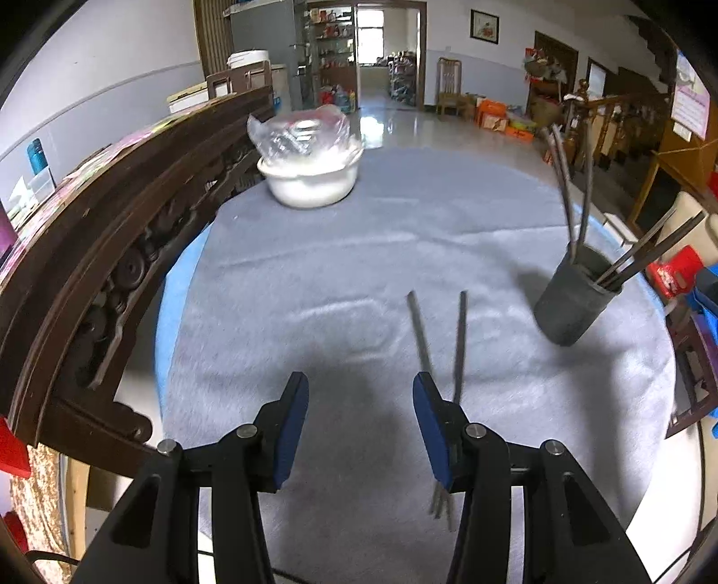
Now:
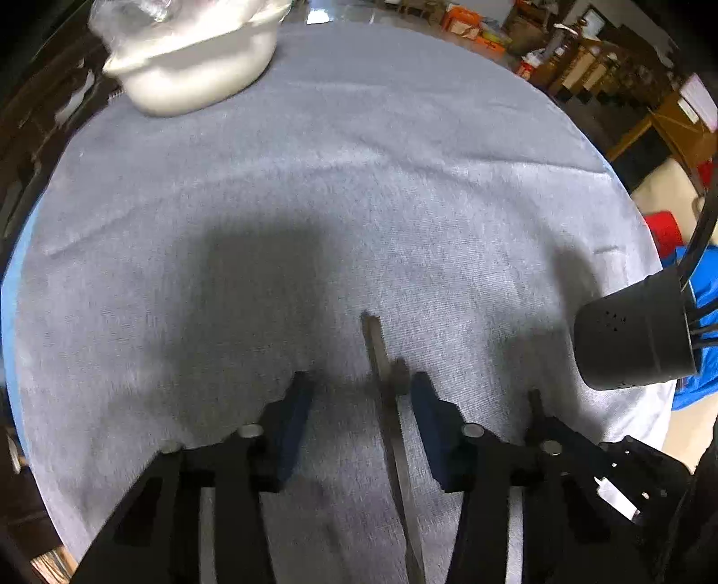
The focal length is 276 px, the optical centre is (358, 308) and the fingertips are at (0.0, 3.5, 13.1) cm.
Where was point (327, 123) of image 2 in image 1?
[386, 221]
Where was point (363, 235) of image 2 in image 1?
[402, 272]
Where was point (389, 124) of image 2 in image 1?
[420, 221]
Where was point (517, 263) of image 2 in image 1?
[488, 280]
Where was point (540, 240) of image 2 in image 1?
[507, 269]
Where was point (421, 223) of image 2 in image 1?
[434, 264]
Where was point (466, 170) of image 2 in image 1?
[461, 239]
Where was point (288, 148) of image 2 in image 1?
[365, 233]
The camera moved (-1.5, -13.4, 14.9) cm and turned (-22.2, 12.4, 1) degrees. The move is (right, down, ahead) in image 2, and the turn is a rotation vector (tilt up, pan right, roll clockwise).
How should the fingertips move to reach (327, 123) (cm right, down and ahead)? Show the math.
Match in image 1: (386, 221)
Lens distortion: too large to triangulate
Estimated depth ≈ 17.7 cm
Right of the camera ≈ -2.4 cm
Down from the camera ≈ -14.2 cm
Offset = (right, down, depth) - fingertips = (-2.4, -14.2, 17.7) - (0.0, 3.5, 13.1) = (-2.4, -17.7, 4.6) cm
Between the fingers? no
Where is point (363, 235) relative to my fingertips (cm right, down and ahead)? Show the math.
Match in image 1: (402, 272)
Lens distortion: small
With the camera's turn undone = (402, 272) rotated by (22.2, -12.4, -1) degrees = (341, 151)
Shift in y = 151 - 235 = -84 px
Pixels from centre = 151 - 308 = -157 px
Depth = (focal length × move down - pixels from centre × move ahead) / shift = (276 × (-13.4) - (-157) × 14.9) / (-84) = (-3698.4 - (-2339.3)) / (-84) = -1359.1 / (-84) = 16.2 cm
Right of the camera = (x - centre x) × depth / focal length = (363 - 358) × 16.2 / 276 = 0.3 cm
Down from the camera = (y - centre y) × depth / focal length = (235 - 308) × 16.2 / 276 = -4.3 cm
Offset = (right, down, depth) - fingertips = (0.3, -4.3, 16.2) - (0.0, 3.5, 13.1) = (0.3, -7.8, 3.1) cm
Between the fingers? no
